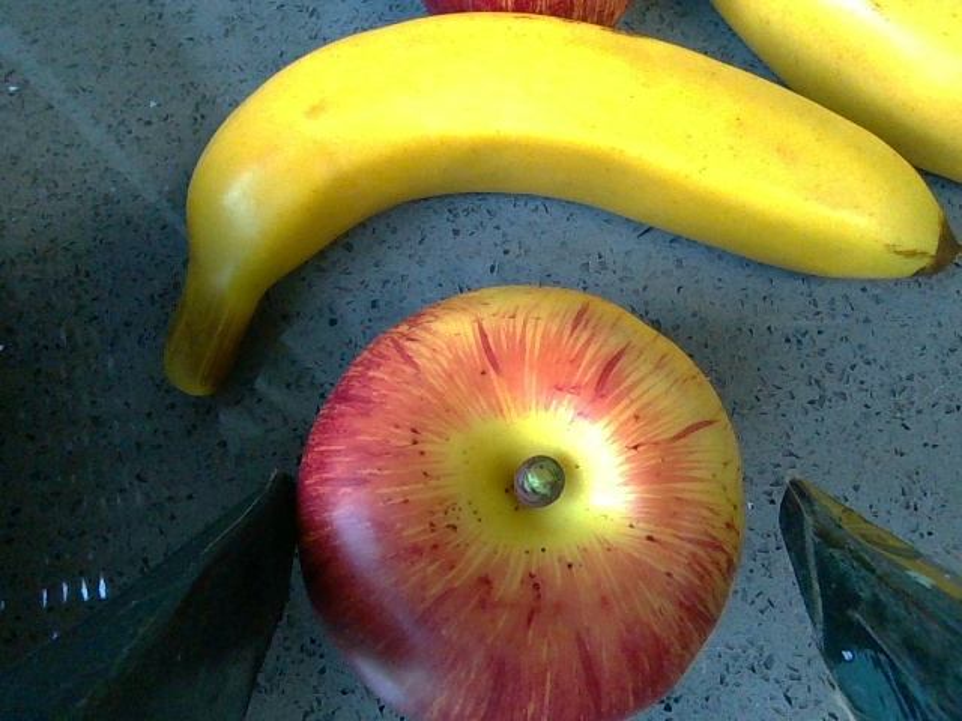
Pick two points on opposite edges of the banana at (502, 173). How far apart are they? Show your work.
Physical span ≈ 15.4 cm
Endpoints: (188, 227), (840, 117)
Span in pixels = √((840 − 188)² + (227 − 117)²) = 661 px
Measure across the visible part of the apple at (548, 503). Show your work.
Physical span ≈ 6.4 cm
Endpoints: (298, 503), (741, 503)
Span in pixels = 741 − 298 = 443 px
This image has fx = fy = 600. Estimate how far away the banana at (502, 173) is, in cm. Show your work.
Distance = focal length × physical span / span in pixels = 600 × 15.4 / 661 = 14.0 cm
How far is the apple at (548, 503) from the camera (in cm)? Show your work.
Distance = focal length × physical span / span in pixels = 600 × 6.4 / 443 = 8.7 cm
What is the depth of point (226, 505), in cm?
14.2
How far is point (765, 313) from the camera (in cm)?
15.9
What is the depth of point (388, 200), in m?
0.149
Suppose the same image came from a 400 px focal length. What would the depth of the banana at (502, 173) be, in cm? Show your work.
Distance = focal length × physical span / span in pixels = 400 × 15.4 / 661 = 9.3 cm
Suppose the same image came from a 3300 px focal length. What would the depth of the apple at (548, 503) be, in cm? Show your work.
Distance = focal length × physical span / span in pixels = 3300 × 6.4 / 443 = 47.7 cm
